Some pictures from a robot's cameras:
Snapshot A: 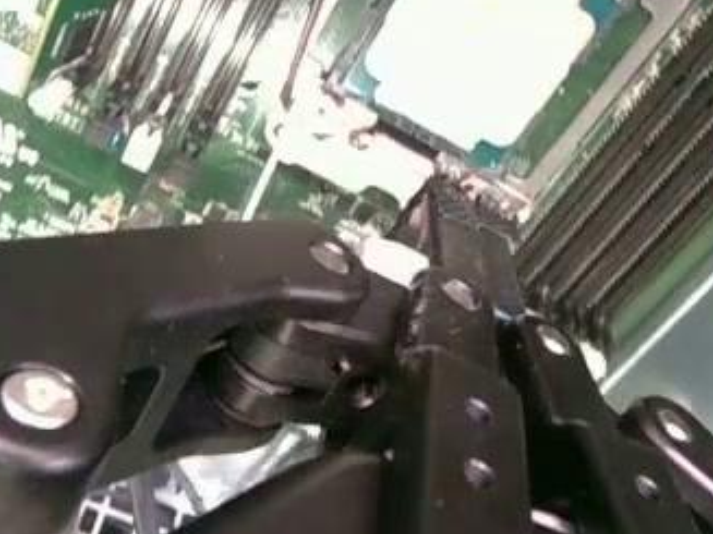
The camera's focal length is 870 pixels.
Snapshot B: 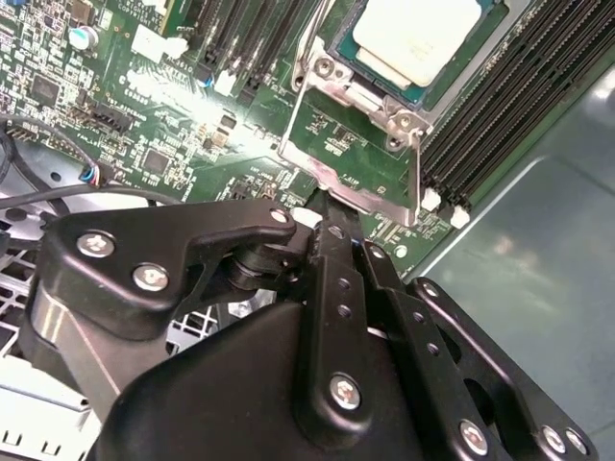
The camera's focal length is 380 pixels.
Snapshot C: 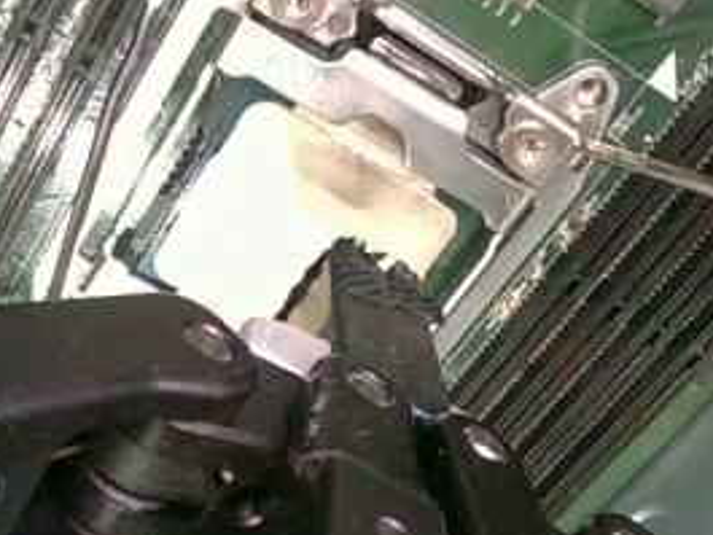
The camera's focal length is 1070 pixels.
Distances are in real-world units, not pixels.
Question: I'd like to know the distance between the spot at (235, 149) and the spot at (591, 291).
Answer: Approximately 72mm.

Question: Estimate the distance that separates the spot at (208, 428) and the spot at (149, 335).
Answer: Approximately 11mm.

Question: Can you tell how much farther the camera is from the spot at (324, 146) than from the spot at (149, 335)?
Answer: Approximately 74mm.

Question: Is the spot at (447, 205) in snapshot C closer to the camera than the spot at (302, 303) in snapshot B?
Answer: No.

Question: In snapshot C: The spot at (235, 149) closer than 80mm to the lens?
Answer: No.

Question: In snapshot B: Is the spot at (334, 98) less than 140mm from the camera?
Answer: No.

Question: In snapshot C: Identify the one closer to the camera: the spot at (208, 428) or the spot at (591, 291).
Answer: The spot at (208, 428).

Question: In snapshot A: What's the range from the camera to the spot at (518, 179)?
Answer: Approximately 228mm.

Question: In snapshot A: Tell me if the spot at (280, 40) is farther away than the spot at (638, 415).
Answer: Yes.

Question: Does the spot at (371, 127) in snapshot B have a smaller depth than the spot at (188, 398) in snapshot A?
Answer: No.

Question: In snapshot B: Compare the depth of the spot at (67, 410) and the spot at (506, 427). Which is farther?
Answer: The spot at (67, 410).

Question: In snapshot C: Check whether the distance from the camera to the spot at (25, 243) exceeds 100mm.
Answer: Yes.

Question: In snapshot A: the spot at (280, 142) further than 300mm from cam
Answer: No.

